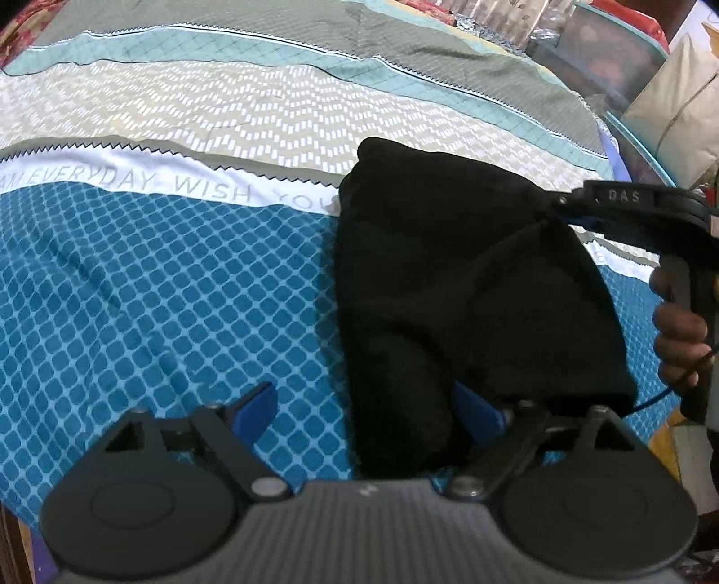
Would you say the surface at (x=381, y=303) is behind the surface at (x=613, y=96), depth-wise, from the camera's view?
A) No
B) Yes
A
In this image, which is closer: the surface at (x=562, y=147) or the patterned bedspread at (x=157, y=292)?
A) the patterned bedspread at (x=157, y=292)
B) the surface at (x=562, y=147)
A
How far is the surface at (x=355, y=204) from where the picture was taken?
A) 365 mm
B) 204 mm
B
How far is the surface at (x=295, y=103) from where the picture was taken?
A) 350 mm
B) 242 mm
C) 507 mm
A
